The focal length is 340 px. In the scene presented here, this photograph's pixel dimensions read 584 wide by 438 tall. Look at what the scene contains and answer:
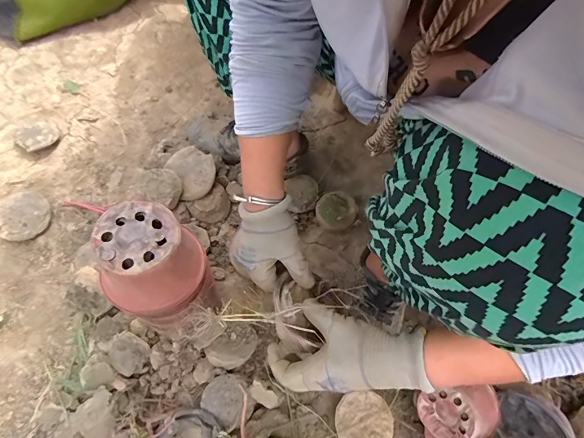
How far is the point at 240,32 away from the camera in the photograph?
328 millimetres

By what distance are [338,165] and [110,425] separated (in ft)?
1.77

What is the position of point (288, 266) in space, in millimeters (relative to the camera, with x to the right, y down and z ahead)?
(-4, 54, 387)

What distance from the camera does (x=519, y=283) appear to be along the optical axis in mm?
142

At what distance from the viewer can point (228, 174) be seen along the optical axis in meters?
0.62

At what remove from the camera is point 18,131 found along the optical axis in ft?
2.16

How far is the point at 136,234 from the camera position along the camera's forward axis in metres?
0.29

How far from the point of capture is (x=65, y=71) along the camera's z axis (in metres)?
0.76

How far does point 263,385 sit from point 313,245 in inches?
9.28

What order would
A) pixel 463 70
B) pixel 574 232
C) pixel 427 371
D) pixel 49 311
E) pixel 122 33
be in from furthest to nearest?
pixel 122 33 > pixel 49 311 > pixel 427 371 > pixel 463 70 > pixel 574 232

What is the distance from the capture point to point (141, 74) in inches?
30.21

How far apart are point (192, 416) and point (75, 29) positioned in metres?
0.90

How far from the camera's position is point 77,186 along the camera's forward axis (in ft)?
2.07

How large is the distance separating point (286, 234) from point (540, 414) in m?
0.38

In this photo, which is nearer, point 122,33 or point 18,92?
point 18,92

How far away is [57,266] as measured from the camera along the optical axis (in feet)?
1.84

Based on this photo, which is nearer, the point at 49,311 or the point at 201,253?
the point at 201,253

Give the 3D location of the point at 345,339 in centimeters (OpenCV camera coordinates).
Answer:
(5.1, 11.4, 32.1)

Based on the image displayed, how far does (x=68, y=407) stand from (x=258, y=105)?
46.1 centimetres

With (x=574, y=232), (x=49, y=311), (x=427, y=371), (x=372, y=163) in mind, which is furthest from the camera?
(x=372, y=163)

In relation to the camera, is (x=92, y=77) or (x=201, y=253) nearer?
(x=201, y=253)

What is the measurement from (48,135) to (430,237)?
0.74 metres

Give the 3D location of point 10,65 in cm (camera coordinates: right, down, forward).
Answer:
(-62.9, -34.4, 76.6)
